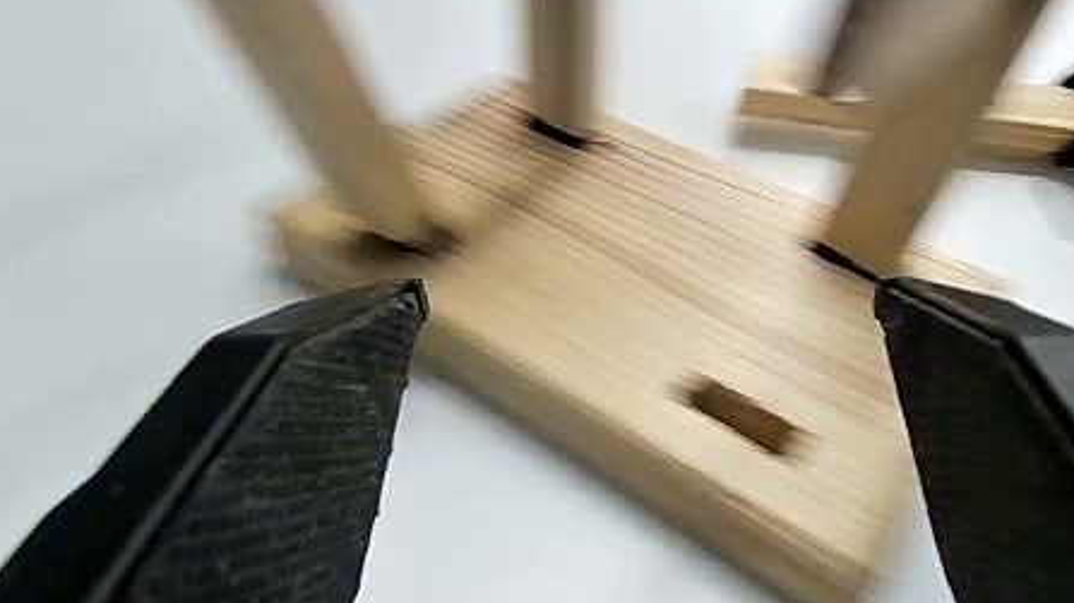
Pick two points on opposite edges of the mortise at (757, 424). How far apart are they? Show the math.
True span ≈ 3.2 cm
Opposite edges: (692, 385), (793, 446)
Apparent span = sqrt((793 - 692)^2 + (446 - 385)^2) = 118 px
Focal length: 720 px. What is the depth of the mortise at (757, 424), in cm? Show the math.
Depth = focal length * true span / apparent span = 720 * 3.2 / 118 = 19.5 cm
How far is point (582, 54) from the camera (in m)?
0.282
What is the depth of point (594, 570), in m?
0.186
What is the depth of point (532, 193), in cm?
26.3
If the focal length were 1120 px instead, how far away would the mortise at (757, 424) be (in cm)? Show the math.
Depth = focal length * true span / apparent span = 1120 * 3.2 / 118 = 30.4 cm
